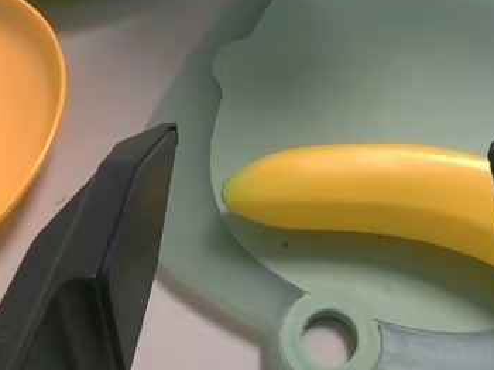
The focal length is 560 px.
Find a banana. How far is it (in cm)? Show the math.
Position in the image: (421, 192)
Endpoints: (364, 232), (382, 144)
Apparent size = √((382 - 364)² + (232 - 144)²) = 90 px
True size ≈ 3.3 cm
Distance = focal length × true size / apparent size = 560 × 3.3 / 90 = 20.5 cm
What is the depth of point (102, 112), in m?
0.262
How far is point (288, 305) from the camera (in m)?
0.199
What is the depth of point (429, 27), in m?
0.298
